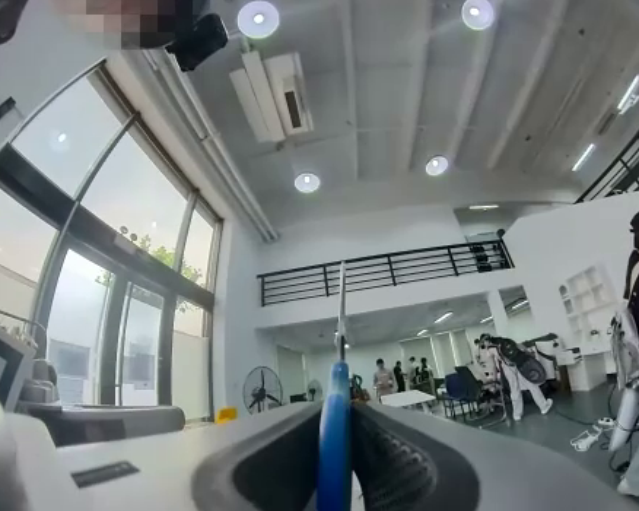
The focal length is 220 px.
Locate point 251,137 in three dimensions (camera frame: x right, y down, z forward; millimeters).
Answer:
(-1407, -2437, 4359)

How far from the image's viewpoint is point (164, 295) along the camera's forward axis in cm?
254.9

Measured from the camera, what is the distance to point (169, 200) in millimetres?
3182

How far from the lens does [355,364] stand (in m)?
6.129

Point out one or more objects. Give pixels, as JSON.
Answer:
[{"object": "scissors", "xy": [334, 498]}]

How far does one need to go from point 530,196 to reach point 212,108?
7753 millimetres

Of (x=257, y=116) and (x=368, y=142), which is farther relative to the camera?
(x=368, y=142)

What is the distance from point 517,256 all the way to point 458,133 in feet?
10.021

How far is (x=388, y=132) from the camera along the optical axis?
4.543 meters

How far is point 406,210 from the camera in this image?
5064 millimetres

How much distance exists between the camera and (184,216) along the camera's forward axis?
132.14 inches

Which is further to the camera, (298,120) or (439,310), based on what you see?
(439,310)

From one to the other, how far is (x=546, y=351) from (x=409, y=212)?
4.073m

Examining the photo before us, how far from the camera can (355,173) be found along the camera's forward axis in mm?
5386

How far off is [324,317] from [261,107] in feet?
12.443

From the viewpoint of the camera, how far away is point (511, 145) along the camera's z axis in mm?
4280

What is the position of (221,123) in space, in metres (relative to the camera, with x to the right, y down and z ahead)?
(-1.931, -2.615, 3.979)
